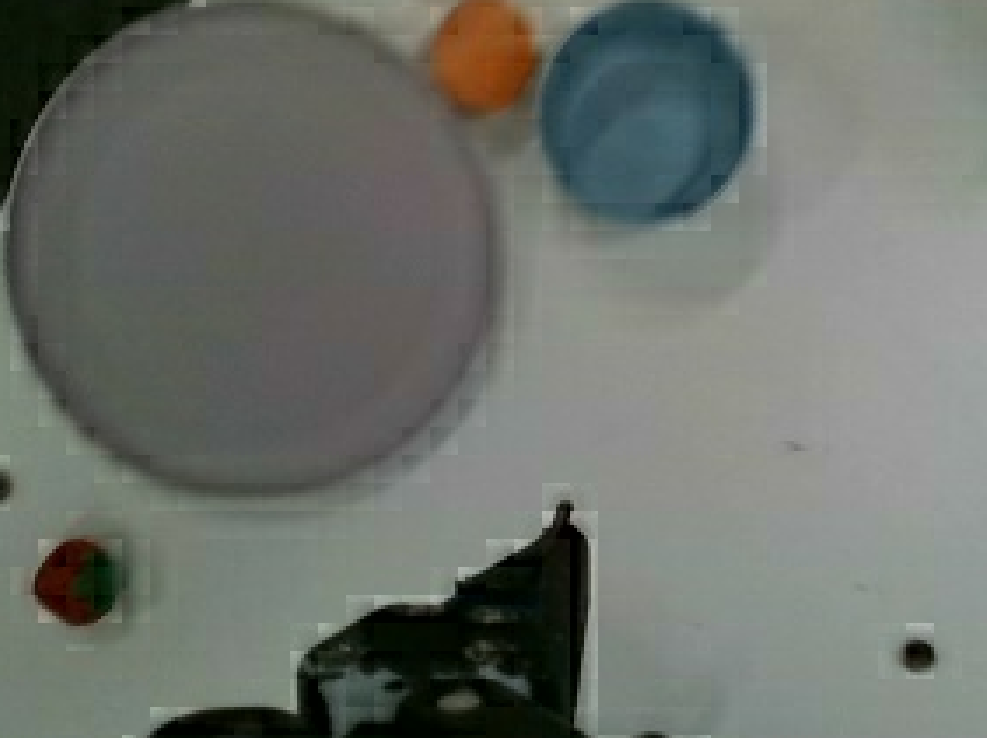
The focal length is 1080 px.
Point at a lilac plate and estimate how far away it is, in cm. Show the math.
Pixel: (246, 239)
Edges: (8, 246), (498, 246)
Apparent span = 498 - 8 = 490 px
Physical span: about 23.7 cm
Distance from the camera = focal length * physical span / apparent span = 1080 * 23.7 / 490 = 52.2 cm
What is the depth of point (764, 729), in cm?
56.8
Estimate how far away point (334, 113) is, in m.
0.532
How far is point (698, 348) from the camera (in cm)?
56.3
